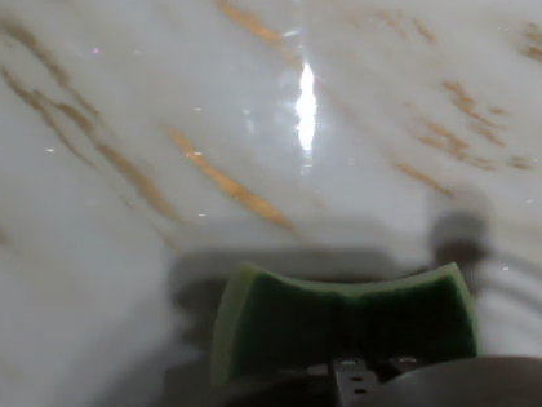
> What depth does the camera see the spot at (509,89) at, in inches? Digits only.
10.3
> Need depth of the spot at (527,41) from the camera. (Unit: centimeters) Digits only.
26.1
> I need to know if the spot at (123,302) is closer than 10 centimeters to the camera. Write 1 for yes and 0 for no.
0
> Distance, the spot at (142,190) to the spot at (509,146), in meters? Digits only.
0.163
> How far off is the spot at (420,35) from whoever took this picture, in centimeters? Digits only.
25.9
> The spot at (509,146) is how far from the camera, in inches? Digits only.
10.3
